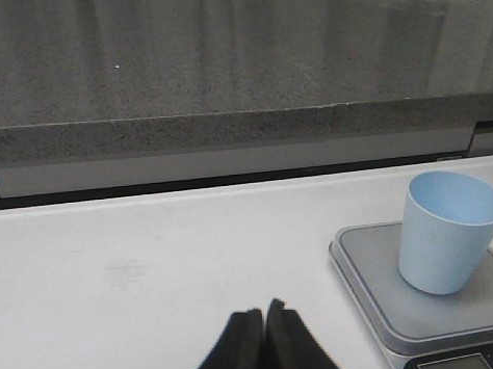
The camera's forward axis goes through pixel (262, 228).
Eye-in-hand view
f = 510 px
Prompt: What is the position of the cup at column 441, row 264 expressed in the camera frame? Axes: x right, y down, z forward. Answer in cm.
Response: (13.8, 2.8, 39.6)

